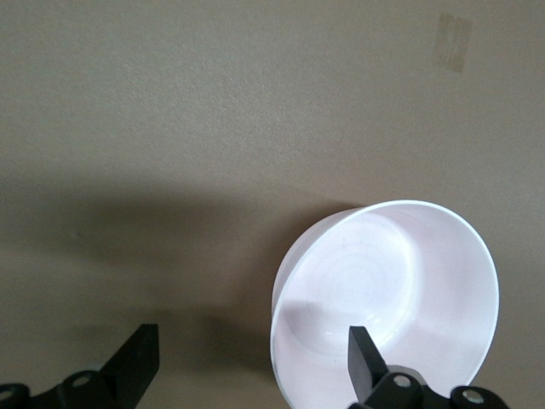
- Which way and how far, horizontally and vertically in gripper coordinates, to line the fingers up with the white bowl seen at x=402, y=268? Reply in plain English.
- Shift 3.4 inches to the right and 0.9 inches up.
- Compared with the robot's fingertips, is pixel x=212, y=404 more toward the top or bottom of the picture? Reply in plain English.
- Pixel x=212, y=404 is nearer the bottom of the picture than the robot's fingertips.
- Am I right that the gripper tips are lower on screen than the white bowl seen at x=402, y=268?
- Yes.
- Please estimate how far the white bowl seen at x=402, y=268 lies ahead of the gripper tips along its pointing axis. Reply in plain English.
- The white bowl seen at x=402, y=268: 1.3 inches.
